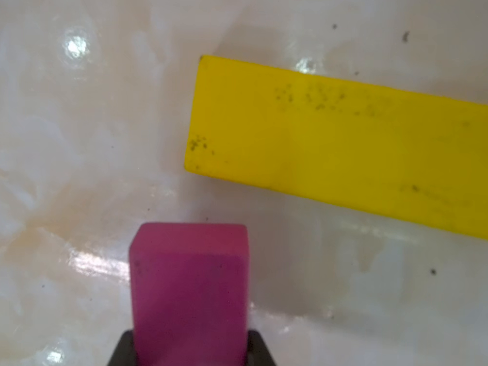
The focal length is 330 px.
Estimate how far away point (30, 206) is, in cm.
12.2
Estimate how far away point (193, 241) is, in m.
0.083
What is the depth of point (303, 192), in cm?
8.8
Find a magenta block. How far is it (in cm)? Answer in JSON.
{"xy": [189, 260], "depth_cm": 7.8}
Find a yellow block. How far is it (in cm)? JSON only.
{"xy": [445, 163], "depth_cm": 8.1}
